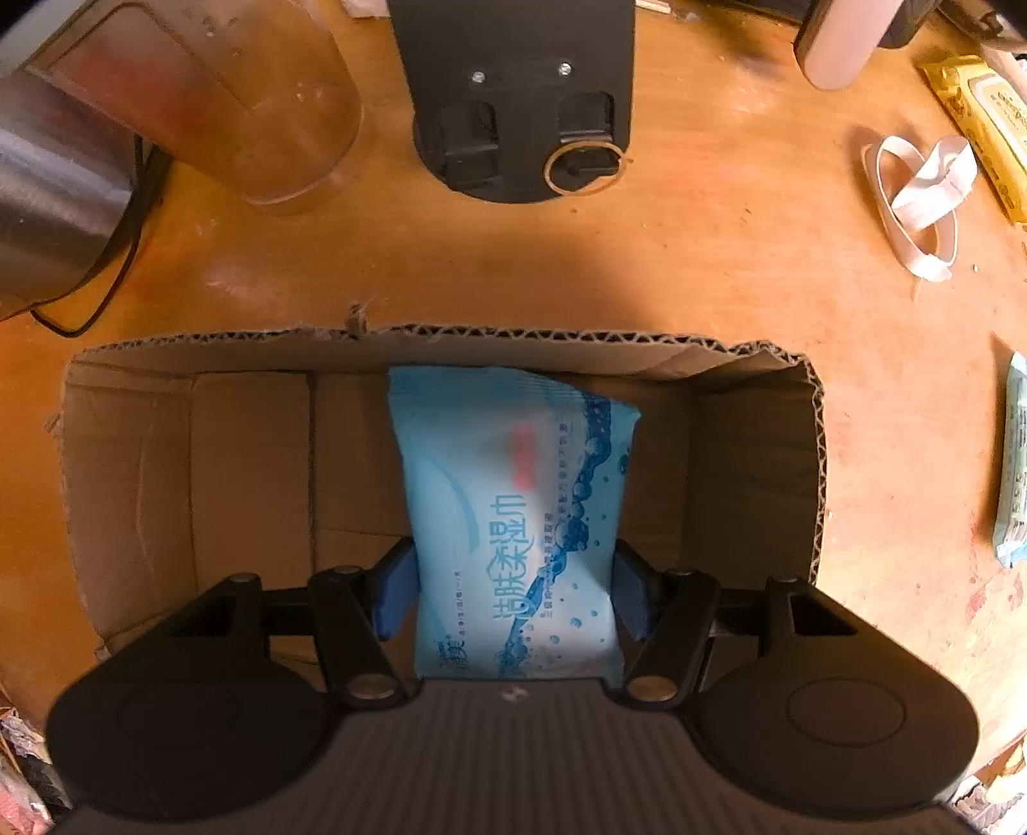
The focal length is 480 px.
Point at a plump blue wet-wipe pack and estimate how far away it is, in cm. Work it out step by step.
Position in the image: (515, 462)
Edges: (410, 519), (616, 529)
Apparent size = √((616 - 410)² + (529 - 519)²) = 206 px
Actual size ≈ 5.8 cm
Depth = focal length · actual size / apparent size = 480 · 5.8 / 206 = 13.5 cm
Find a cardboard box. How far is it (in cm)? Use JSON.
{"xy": [212, 456], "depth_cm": 17.7}
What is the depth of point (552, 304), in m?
0.176
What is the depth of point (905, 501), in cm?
16.9
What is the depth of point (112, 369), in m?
0.122
